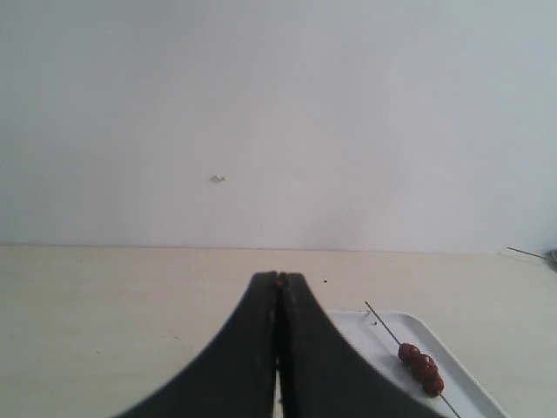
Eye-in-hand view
What's the camera's distance to point <52, 99>? Use a full sentence. -> The depth of point <52, 99> is 58.8 cm.
Any idea how far the tray located at <365, 334> is from the skewer located at <419, 364>? Use a full sentence. -> In the real scene, the tray located at <365, 334> and the skewer located at <419, 364> are separated by 8.4 cm, point to point.
Camera distance of the skewer located at <419, 364>? Use a full sentence. -> Along the camera's viewing axis, the skewer located at <419, 364> is 48.6 cm out.
What's the camera depth reading for the tray located at <365, 334>? Use a full sentence. -> Along the camera's viewing axis, the tray located at <365, 334> is 55.5 cm out.
Point <34, 262> or point <200, 219>: which one is nearer the camera? Use a full sentence. -> Out of point <34, 262> and point <200, 219>, closest to the camera is point <34, 262>.
What's the additional depth of point <392, 63> compared with point <142, 354>? Use a full sentence. -> The difference in camera distance, point <392, 63> minus point <142, 354>, is 23.3 cm.
In the actual world, point <287, 128> is how far from point <52, 99>? Use a full sentence. -> The 3D distance between point <287, 128> and point <52, 99> comes to 34.0 cm.
How far back from the lens is point <287, 128>? Use a full sentence. -> Along the camera's viewing axis, point <287, 128> is 69.4 cm out.
